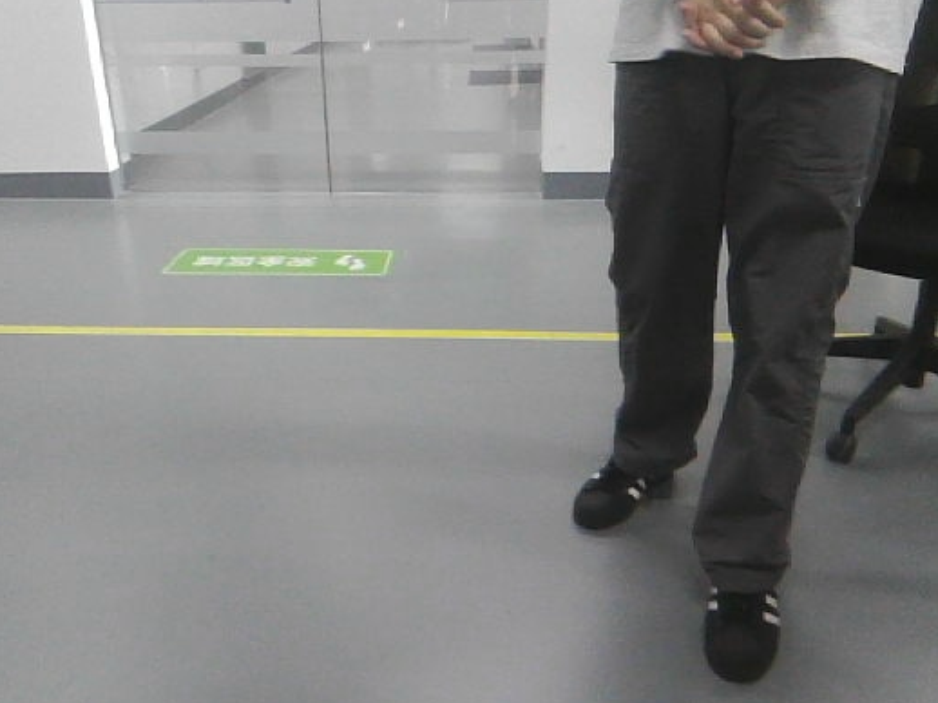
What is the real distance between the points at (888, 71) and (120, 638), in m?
1.350
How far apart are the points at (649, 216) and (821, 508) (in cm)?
72.6
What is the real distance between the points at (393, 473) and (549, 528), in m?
0.374
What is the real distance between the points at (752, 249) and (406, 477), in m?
0.857
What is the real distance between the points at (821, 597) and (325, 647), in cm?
79.8
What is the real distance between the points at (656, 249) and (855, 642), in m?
0.660
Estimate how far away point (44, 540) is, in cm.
165.5
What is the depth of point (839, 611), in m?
1.389
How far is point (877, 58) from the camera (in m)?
1.098
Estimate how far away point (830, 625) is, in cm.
136.6
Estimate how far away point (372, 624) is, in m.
1.409
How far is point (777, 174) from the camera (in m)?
1.162
